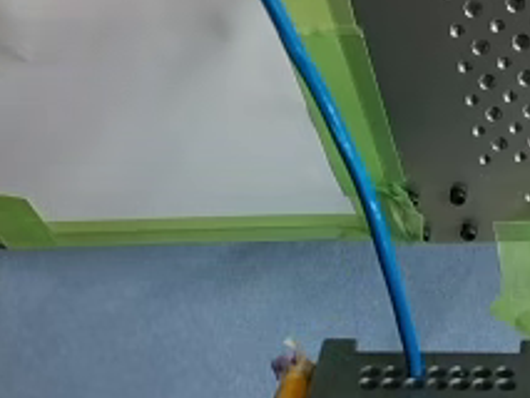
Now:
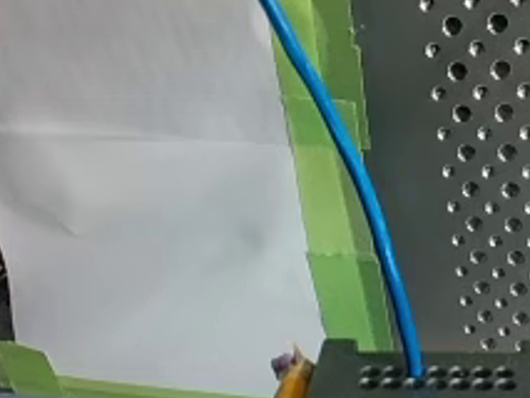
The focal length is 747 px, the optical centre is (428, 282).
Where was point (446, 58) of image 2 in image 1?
out of view
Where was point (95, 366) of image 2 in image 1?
[82, 206]
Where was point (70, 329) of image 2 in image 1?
[47, 169]
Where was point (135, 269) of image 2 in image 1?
[99, 89]
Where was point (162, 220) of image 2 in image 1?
[116, 24]
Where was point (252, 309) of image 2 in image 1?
[234, 116]
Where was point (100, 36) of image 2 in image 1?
out of view
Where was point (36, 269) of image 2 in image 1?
out of view
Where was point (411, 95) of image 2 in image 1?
out of view
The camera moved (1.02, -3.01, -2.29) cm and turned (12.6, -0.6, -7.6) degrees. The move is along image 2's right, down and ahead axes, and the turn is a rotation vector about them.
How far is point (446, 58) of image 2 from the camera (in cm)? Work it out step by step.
In image 1: out of view, so can't triangulate
Estimated depth ≈ 33.5 cm
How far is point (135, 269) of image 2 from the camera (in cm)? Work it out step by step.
In image 1: (99, 89)
Lens distortion: small
Corrected for the turn = (99, 89) rotated by (-12.6, 0.6, 7.6) degrees = (137, 218)
Disparity in y = 218 - 269 = -51 px
Pixels from centre = 218 - 282 = -64 px
Depth = (focal length · move down - pixels from centre · move ahead) / disparity = (747 · (-3.01) - (-64) · (-2.29)) / (-51) = (-2248.47 - 146.56) / (-51) = -2395.03 / (-51) = 47.0 cm
